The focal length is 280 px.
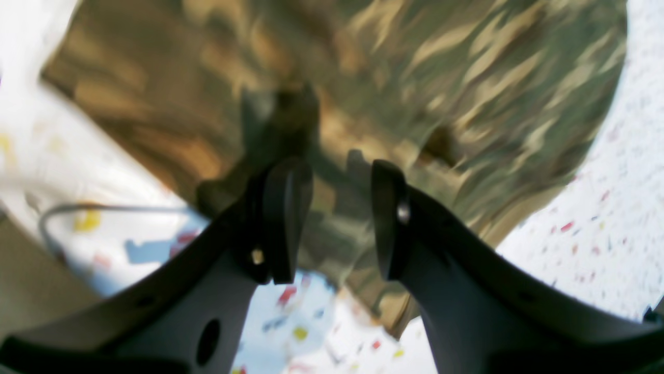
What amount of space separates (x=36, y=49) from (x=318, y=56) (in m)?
0.129

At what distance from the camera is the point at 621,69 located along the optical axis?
26.4cm

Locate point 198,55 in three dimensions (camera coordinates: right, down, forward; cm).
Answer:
(-6.7, -6.7, 14.4)

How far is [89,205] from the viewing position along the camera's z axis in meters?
0.141

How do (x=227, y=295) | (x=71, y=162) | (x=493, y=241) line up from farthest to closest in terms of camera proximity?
(x=493, y=241) → (x=71, y=162) → (x=227, y=295)

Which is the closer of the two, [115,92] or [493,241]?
[115,92]

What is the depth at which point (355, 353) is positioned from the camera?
0.213 meters

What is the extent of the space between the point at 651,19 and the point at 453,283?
40.7 centimetres

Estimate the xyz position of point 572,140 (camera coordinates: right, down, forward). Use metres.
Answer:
(0.209, -0.041, 0.245)

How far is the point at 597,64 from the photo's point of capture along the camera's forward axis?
0.248 meters

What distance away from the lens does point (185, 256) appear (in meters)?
0.069

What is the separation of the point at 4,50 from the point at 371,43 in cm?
17.6

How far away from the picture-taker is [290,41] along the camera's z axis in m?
0.154

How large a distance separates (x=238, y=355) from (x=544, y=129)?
0.938 ft

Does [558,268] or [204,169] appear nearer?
[204,169]

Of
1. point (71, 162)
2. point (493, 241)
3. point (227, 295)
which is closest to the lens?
point (227, 295)

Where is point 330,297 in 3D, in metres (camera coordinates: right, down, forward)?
(-0.001, 0.076, 0.198)

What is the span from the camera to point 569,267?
285 millimetres

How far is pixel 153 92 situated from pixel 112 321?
127 millimetres

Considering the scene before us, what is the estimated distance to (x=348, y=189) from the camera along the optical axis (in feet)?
0.586

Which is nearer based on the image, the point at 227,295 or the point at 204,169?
the point at 227,295

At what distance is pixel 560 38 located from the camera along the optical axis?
227mm

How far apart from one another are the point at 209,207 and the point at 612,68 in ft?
1.187
